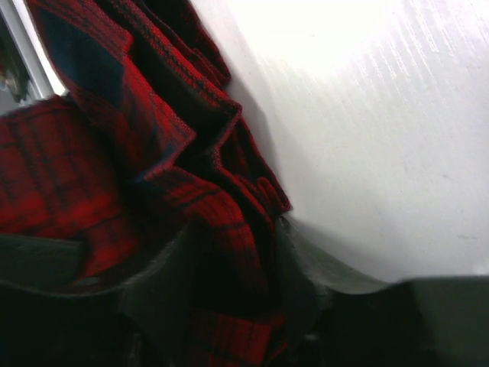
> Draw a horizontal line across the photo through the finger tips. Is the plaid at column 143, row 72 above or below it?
above
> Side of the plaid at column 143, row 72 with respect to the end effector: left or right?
left
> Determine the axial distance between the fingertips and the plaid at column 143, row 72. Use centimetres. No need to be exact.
about 4 cm
